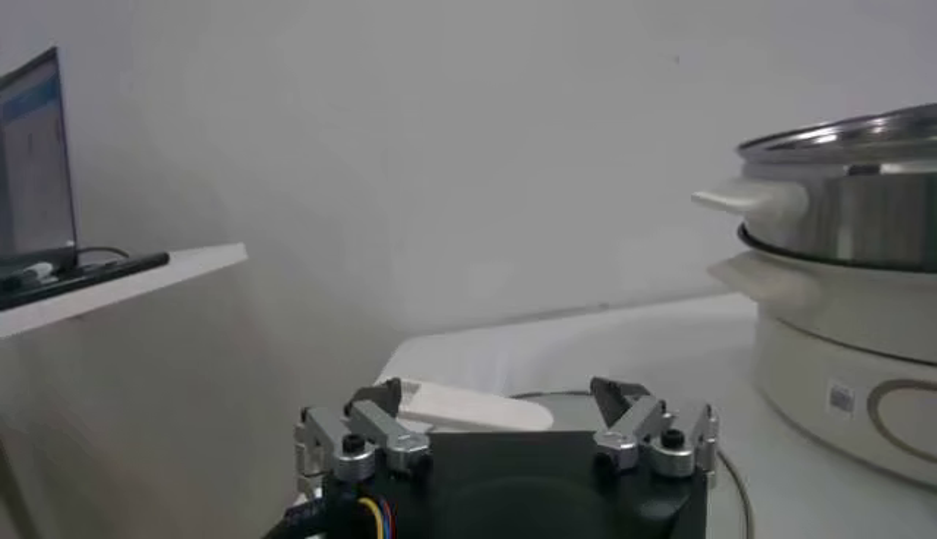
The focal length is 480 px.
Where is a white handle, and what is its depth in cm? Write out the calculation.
Location: (776, 284)
Opposite edges: (717, 263), (817, 301)
Apparent size = √((817 − 717)² + (301 − 263)²) = 107 px
Physical size ≈ 7.8 cm
Distance = focal length × physical size / apparent size = 480 × 7.8 / 107 = 35.0 cm
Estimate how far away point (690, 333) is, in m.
0.579
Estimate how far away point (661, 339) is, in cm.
57.8
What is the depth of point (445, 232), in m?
0.728
